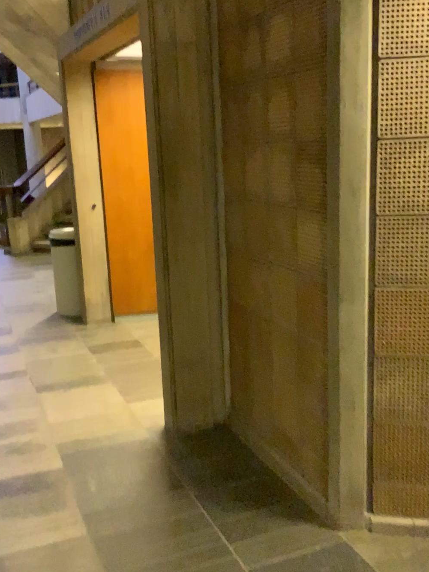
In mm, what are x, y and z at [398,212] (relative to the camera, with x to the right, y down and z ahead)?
(622, -248, 2290)

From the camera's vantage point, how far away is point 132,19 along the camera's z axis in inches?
144

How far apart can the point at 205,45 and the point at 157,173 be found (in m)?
0.66

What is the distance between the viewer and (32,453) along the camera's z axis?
3433 millimetres

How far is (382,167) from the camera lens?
89.7 inches

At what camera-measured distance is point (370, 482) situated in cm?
251

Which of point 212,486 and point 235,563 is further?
point 212,486

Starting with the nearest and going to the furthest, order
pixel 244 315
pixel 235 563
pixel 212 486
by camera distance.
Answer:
pixel 235 563 → pixel 212 486 → pixel 244 315

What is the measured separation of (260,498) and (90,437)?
1093 mm

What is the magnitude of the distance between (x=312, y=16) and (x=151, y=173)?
1163mm

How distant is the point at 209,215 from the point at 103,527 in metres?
1.55

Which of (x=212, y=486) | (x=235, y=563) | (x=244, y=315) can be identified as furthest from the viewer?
(x=244, y=315)

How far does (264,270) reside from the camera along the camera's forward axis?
302 centimetres

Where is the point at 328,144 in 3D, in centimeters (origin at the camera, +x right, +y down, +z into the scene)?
(39, -49, 235)

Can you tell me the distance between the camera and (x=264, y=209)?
296cm

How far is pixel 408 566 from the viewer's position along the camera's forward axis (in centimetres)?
236

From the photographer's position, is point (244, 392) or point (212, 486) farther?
point (244, 392)

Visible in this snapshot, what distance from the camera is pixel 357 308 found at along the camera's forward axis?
2.35 metres

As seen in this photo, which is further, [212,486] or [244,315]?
[244,315]

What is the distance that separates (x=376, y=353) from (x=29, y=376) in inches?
112

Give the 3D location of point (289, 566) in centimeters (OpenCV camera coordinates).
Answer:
(27, 99, 241)

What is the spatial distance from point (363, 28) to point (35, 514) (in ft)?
7.37

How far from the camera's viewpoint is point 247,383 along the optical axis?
3.31 metres
